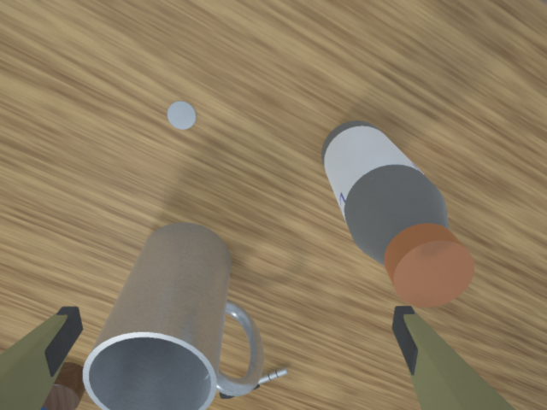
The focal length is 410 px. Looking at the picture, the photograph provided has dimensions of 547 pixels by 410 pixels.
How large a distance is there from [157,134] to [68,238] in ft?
0.36

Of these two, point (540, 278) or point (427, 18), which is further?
point (540, 278)

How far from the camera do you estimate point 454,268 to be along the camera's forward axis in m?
0.15

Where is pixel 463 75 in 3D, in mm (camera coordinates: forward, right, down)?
(260, 122, -83)

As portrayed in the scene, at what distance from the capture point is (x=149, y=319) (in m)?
0.21

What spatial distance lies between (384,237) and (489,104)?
0.16 metres

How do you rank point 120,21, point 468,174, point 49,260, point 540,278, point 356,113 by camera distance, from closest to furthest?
1. point 120,21
2. point 356,113
3. point 468,174
4. point 49,260
5. point 540,278

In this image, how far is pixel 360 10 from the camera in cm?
24.2

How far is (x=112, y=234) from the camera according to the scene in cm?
30.3

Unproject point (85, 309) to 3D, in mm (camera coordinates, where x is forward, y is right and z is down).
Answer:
(332, -154, 85)

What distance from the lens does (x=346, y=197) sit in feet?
0.66

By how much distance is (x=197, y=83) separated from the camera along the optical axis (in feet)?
0.84

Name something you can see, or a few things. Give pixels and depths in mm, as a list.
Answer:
- coin (181, 114): 264 mm
- mug (176, 311): 215 mm
- bottle (396, 214): 166 mm
- cylinder (66, 389): 336 mm

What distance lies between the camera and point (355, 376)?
0.37m

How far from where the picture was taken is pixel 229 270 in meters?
0.30

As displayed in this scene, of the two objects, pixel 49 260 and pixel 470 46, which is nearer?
pixel 470 46

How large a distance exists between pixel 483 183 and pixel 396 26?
12.9 cm

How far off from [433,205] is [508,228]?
18.1 centimetres
